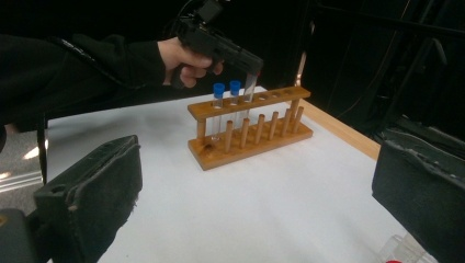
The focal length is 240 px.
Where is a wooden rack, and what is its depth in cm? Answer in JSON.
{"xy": [253, 139], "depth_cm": 41.7}
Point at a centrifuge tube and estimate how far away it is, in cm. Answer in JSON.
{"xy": [218, 86], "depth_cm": 36.0}
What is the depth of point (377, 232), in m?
0.306
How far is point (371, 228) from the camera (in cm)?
31.2
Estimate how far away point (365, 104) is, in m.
1.489
